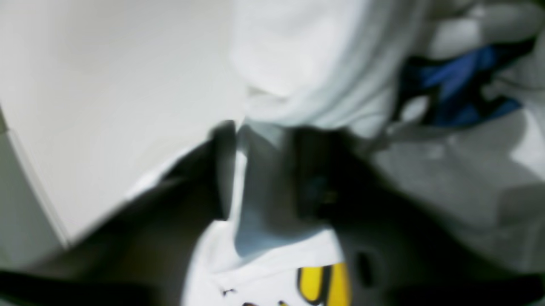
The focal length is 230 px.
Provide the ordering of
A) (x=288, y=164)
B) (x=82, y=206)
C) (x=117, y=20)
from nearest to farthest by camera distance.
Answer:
(x=288, y=164), (x=117, y=20), (x=82, y=206)

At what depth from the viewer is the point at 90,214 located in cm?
31.8

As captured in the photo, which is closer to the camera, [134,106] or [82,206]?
[134,106]

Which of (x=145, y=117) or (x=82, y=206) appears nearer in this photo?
(x=145, y=117)

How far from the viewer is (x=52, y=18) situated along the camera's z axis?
0.195m

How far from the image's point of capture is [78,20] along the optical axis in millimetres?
177

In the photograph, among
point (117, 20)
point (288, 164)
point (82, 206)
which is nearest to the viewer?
point (288, 164)

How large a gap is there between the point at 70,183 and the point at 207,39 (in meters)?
0.332

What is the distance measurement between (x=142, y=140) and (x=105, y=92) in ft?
0.172

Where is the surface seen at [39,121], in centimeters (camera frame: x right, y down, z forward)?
(-30.7, -4.4, 29.3)

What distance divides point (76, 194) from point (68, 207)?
7.1cm

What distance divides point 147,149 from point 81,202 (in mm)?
220

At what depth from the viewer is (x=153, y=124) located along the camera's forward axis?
17.3 centimetres

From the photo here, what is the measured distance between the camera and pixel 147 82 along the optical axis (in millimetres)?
161

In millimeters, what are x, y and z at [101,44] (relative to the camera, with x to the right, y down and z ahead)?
(-133, -84, 173)

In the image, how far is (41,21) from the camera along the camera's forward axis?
20.7 cm

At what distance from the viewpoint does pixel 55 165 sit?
12.59 inches

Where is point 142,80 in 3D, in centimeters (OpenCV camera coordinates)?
(-9.5, -5.3, 16.2)

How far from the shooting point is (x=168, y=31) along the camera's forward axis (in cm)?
13.6

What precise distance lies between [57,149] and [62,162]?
19mm

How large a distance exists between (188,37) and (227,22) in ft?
0.095

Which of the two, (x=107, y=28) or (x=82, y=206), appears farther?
(x=82, y=206)

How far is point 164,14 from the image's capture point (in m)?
0.133
